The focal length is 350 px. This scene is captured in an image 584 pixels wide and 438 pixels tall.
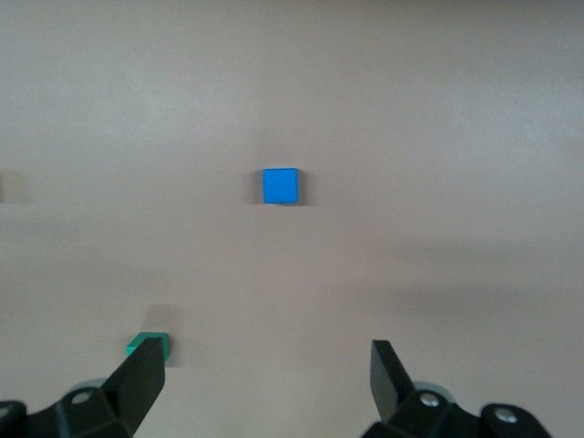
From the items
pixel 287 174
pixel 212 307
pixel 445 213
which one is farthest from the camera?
pixel 212 307

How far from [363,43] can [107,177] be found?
17.80 inches

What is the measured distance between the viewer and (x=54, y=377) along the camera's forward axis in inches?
25.15

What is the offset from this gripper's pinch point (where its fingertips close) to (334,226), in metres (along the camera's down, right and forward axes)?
(-0.050, 0.076, 0.408)

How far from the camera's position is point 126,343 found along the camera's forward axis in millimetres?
623

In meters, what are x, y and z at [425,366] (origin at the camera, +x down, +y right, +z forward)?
(0.255, 0.229, 0.612)

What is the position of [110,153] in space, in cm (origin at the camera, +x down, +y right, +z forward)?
(-10.7, -29.4, 56.1)

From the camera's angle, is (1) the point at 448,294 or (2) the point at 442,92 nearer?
(2) the point at 442,92

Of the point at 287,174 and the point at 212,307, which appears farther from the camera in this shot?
the point at 212,307

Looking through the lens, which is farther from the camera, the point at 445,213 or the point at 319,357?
the point at 319,357

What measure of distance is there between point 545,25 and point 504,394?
0.602m

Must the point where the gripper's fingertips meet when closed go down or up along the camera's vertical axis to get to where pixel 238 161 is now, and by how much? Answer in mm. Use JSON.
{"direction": "up", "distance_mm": 152}

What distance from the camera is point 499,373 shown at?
0.610 meters

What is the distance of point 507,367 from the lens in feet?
1.993

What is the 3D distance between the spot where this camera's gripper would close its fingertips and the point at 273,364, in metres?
0.498

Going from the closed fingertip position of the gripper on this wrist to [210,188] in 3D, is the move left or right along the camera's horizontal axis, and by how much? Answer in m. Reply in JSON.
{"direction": "left", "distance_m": 0.124}

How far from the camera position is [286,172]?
0.513m

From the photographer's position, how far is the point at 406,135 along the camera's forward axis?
1.780 ft

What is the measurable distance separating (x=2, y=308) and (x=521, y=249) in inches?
35.11

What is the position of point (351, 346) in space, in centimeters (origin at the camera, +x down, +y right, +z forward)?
(21.8, 9.9, 61.0)

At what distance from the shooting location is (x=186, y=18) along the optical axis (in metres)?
0.521

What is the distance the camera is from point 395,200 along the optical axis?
56.1 cm

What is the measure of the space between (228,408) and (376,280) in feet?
1.173

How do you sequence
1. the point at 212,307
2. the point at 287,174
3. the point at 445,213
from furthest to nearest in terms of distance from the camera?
1. the point at 212,307
2. the point at 445,213
3. the point at 287,174

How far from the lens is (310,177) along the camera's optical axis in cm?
55.9

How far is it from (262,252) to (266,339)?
0.517ft

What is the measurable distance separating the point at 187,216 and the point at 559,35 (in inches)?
24.56
